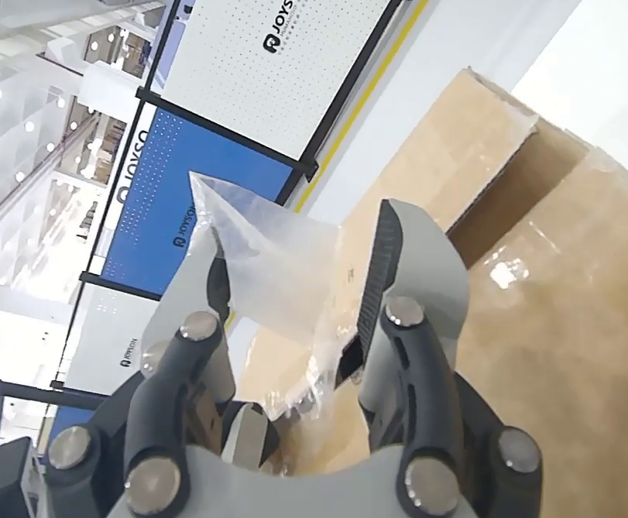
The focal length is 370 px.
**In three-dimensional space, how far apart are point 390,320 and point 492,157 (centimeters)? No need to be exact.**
11 centimeters or so.

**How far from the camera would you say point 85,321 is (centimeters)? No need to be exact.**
I'd estimate 306 centimeters.

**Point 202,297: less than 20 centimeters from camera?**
yep

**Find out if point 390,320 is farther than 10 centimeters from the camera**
nope

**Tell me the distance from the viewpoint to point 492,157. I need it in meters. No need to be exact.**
Point 492,157 sits about 0.16 meters away.

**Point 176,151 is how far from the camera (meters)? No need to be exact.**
2.32 meters.

